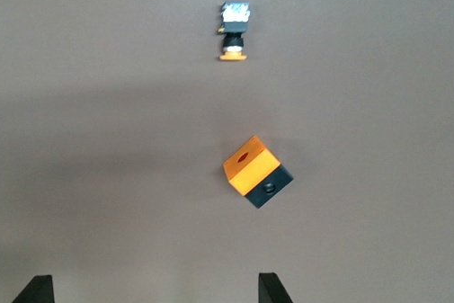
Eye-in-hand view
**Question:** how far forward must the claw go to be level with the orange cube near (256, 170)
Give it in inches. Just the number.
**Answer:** 13.2

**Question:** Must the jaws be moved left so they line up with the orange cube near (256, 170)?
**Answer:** No

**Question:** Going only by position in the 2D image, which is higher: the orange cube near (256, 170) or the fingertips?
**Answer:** The orange cube near (256, 170)

